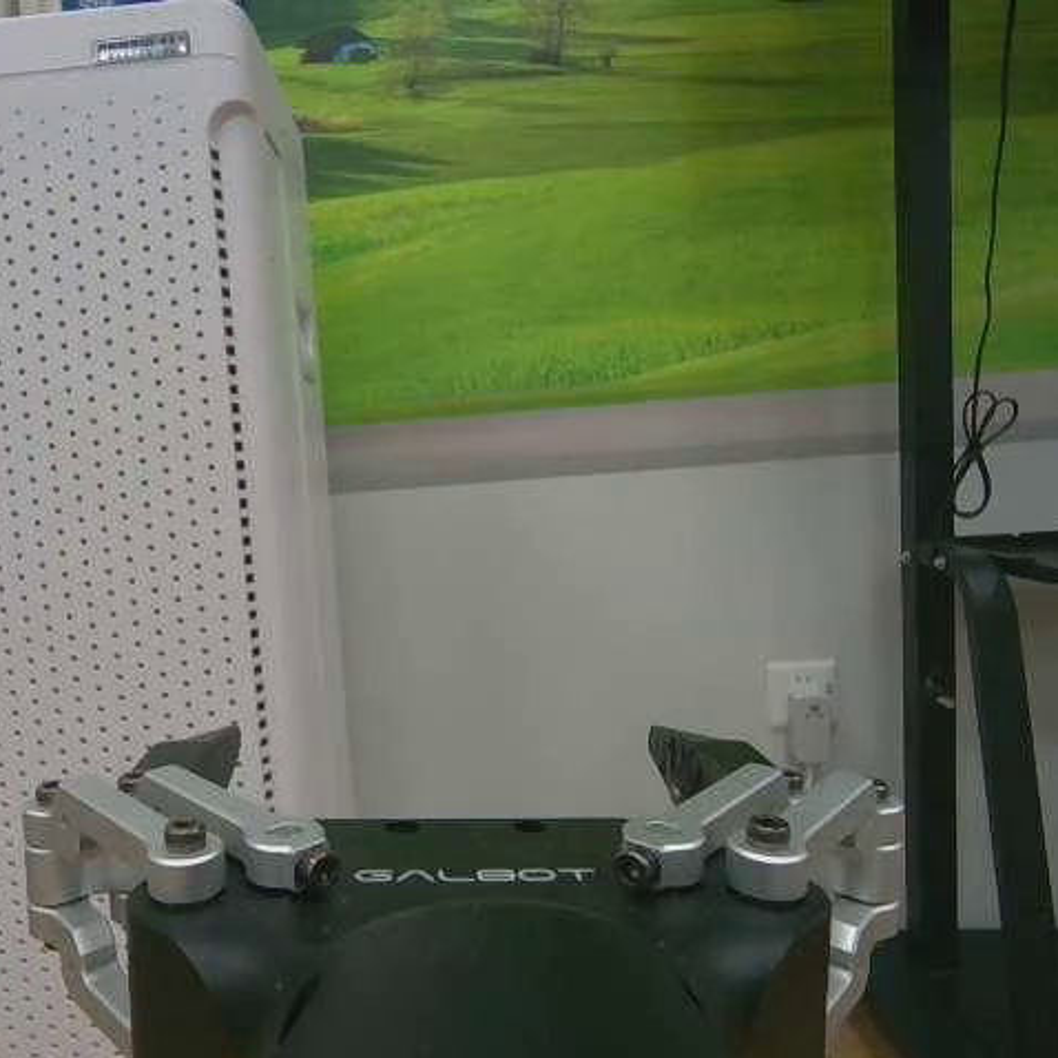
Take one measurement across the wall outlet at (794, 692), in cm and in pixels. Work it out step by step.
True size ≈ 8.6 cm
Edge pixels: (766, 695), (836, 690)
Apparent size = sqrt((836 - 766)^2 + (695 - 690)^2) = 70 px
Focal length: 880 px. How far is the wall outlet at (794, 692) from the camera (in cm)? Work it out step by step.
Distance = focal length * true size / apparent size = 880 * 8.6 / 70 = 108.1 cm
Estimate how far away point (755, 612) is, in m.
1.084
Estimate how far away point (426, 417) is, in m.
1.084
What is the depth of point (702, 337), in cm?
105.4
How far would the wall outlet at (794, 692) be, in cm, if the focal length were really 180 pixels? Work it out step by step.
Distance = focal length * true size / apparent size = 180 * 8.6 / 70 = 22.1 cm
